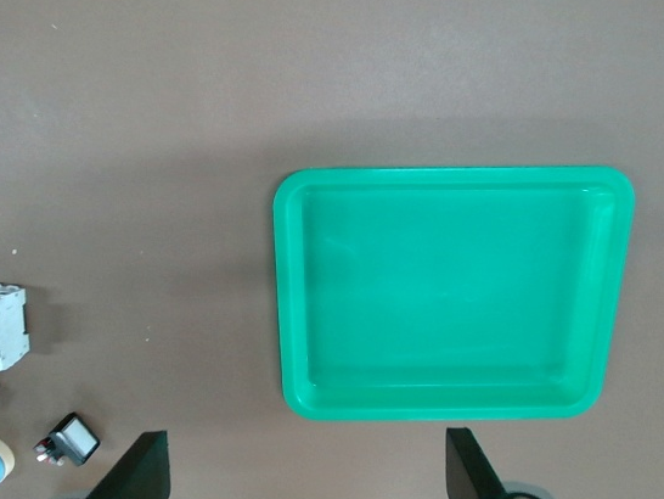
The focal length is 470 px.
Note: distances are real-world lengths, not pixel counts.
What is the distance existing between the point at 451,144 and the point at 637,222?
8.01 inches

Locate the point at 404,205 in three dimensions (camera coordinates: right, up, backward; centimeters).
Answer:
(7.0, 4.3, -45.9)

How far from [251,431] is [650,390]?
0.448 meters

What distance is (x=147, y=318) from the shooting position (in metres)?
0.495

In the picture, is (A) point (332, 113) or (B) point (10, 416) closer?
(A) point (332, 113)

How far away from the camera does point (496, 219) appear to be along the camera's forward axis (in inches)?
18.14

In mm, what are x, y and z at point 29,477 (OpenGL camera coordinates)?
(-362, -273, -553)

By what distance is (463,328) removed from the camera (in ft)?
1.611

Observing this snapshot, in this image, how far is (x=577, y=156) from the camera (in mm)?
443

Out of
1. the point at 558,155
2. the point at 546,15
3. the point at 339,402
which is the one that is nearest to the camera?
the point at 546,15

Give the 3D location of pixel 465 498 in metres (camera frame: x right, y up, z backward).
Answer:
(0.036, -0.066, -0.122)

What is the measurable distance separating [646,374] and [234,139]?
500 mm

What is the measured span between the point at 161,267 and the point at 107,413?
0.192 m

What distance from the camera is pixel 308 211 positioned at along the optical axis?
1.514 ft

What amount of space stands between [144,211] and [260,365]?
20.0cm

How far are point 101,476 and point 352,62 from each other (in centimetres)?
54.1

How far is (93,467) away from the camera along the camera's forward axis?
548mm

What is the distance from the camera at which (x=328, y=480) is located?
54.5 centimetres

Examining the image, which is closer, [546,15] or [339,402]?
[546,15]

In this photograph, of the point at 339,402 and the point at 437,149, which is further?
the point at 339,402

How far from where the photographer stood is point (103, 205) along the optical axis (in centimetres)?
46.4

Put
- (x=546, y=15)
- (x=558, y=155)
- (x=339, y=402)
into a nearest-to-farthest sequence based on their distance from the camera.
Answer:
(x=546, y=15) → (x=558, y=155) → (x=339, y=402)

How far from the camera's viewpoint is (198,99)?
0.437m
